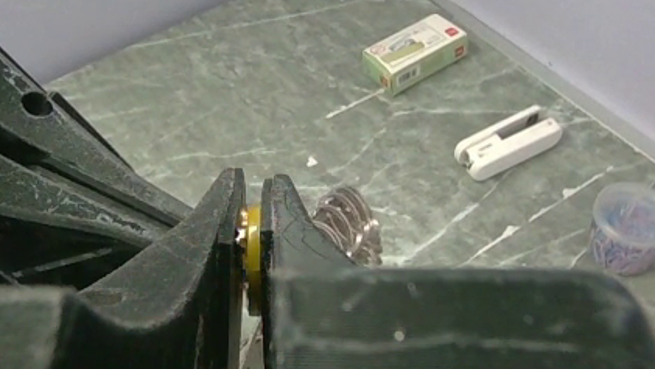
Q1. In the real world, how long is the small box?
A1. 117 mm

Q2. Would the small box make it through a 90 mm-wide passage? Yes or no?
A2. yes

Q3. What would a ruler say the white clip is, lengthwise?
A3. 102 mm

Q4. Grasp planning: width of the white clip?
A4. 42 mm

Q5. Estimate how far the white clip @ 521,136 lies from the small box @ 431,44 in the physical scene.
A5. 156 mm

